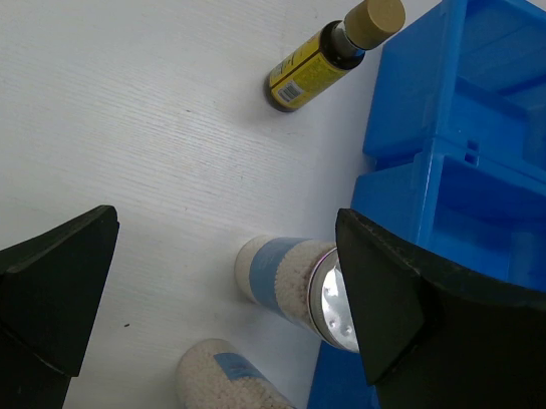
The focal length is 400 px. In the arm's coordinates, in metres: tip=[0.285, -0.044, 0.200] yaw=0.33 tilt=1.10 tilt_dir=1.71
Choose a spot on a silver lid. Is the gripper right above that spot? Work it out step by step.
Silver lid: at (327, 294)
Where the gripper would land: (156, 230)
Gap right in the picture ≈ 0.069 m
Gap up in the picture ≈ -0.036 m
Picture right, in the arm's axes = (cos(yaw), sin(yaw)) = (cos(0.33), sin(0.33)) = (0.946, 0.324)
Picture up, in the arm's axes = (-sin(yaw), cos(yaw)) = (-0.324, 0.946)
Move = gap right · picture right + gap up · picture up = 0.069 · (0.946, 0.324) + (-0.036) · (-0.324, 0.946) = (0.077, -0.012) m
New position = tip + move = (0.285, -0.044) + (0.077, -0.012) = (0.362, -0.056) m
Distance to move = √(0.077² + (-0.012)²) = 0.078 m
Lined up (within 0.02 m)? 0.078 ≥ 0.02, so no
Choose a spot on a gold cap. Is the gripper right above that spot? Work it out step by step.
Gold cap: at (378, 17)
Where the gripper would land: (156, 230)
Gap right in the picture ≈ 0.105 m
Gap up in the picture ≈ 0.122 m
Picture right, in the arm's axes = (cos(yaw), sin(yaw)) = (cos(0.33), sin(0.33)) = (0.946, 0.324)
Picture up, in the arm's axes = (-sin(yaw), cos(yaw)) = (-0.324, 0.946)
Move = gap right · picture right + gap up · picture up = 0.105 · (0.946, 0.324) + 0.122 · (-0.324, 0.946) = (0.060, 0.149) m
New position = tip + move = (0.285, -0.044) + (0.060, 0.149) = (0.345, 0.105) m
Distance to move = √(0.060² + 0.149²) = 0.161 m
Lined up (within 0.02 m)? 0.161 ≥ 0.02, so no
